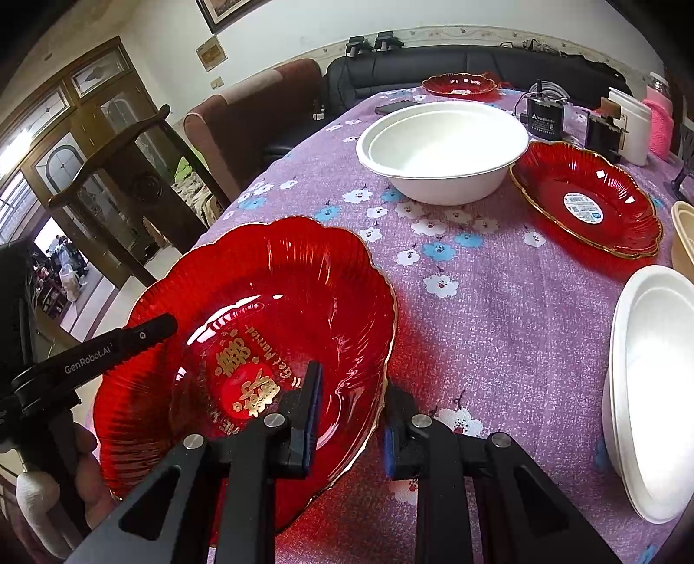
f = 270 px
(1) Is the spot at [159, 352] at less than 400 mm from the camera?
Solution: Yes
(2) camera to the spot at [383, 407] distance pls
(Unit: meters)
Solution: 0.087 m
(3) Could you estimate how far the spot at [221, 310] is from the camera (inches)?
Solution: 7.6 in
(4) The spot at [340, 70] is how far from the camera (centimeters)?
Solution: 109.5 cm
